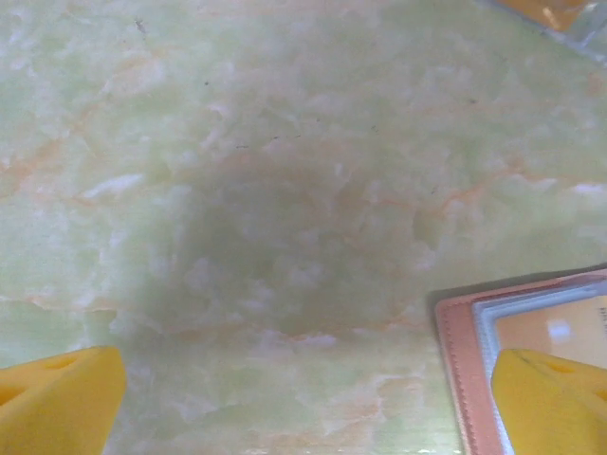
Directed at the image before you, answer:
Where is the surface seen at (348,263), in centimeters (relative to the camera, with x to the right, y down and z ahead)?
(2.1, 1.7, 17.7)

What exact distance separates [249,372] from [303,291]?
0.04 metres

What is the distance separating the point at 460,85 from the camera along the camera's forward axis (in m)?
0.19

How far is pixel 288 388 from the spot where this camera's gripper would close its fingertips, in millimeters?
84

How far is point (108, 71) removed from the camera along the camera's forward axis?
0.20m

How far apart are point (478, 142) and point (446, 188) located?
30mm

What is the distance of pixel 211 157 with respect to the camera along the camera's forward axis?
0.19 metres

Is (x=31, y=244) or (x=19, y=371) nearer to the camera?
(x=19, y=371)

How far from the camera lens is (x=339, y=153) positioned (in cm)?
18.7

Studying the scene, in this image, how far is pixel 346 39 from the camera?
0.20m

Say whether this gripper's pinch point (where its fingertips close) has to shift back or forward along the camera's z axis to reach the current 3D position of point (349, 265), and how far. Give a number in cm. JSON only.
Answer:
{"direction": "forward", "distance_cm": 8.2}

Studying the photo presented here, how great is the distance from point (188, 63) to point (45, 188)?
0.316ft

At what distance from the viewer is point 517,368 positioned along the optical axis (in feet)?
0.28

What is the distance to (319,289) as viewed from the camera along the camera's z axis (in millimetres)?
175

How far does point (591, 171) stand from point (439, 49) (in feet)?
0.32

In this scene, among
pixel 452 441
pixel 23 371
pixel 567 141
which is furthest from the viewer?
pixel 567 141

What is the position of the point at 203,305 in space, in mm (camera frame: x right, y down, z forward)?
(-47, 37, 174)

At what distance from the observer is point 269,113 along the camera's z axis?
0.626ft

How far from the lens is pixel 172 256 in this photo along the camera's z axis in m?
0.18

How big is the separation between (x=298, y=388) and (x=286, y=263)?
0.06m

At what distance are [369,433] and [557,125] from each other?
177mm

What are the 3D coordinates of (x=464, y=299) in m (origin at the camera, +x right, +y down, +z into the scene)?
(0.075, 0.034, 0.174)

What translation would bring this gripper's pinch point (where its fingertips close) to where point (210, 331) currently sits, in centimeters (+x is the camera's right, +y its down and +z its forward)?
(-4.4, 1.8, 7.7)

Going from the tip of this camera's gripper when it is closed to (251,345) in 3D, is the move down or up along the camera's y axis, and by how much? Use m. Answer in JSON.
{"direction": "down", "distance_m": 0.025}

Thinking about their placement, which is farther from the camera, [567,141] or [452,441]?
[567,141]

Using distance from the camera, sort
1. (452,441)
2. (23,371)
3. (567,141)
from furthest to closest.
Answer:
(567,141) → (452,441) → (23,371)
